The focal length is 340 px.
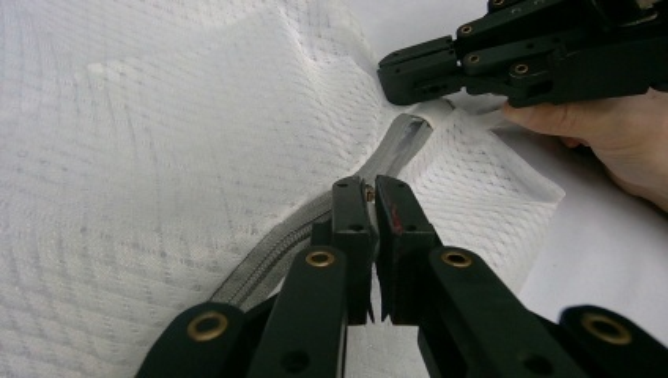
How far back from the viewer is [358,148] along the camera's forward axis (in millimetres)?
169

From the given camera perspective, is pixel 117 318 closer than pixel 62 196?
Yes

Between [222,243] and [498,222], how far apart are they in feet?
0.45

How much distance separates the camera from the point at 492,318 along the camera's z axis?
0.178ft

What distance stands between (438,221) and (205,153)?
11.3 cm

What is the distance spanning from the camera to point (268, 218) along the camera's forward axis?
0.13 metres

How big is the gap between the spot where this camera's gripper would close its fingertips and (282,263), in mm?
34

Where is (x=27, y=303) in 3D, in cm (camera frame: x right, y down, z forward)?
(-9.6, 3.6, 10.7)

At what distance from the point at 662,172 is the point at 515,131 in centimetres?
7.2

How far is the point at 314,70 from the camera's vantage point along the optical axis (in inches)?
7.42

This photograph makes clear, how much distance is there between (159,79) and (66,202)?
0.07 m

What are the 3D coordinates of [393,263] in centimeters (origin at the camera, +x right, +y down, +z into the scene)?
(1.4, 1.7, 7.9)

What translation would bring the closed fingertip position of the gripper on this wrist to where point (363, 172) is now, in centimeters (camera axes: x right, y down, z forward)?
(0.4, -1.6, 5.0)

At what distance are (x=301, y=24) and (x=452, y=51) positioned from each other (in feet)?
0.29

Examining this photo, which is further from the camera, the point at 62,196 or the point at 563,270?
the point at 563,270

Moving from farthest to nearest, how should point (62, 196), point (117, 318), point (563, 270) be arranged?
1. point (563, 270)
2. point (62, 196)
3. point (117, 318)

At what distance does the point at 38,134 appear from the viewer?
132 mm

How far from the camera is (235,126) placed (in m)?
0.16

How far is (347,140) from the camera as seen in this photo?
6.66 inches

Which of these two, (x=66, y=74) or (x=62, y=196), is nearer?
(x=62, y=196)

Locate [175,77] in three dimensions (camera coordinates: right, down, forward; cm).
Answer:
(-7.6, -5.3, 16.3)

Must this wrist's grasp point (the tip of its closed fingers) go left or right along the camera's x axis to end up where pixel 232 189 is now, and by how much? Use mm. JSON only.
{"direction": "left", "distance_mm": 49}

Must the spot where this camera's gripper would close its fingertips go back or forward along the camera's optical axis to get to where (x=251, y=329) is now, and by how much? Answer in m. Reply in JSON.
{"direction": "back", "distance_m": 0.050}

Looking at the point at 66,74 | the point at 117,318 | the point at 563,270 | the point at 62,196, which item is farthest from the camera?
the point at 563,270

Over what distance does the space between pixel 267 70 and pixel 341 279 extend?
143mm

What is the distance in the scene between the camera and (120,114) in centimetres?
14.6

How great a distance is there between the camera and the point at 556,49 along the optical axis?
14.4 centimetres
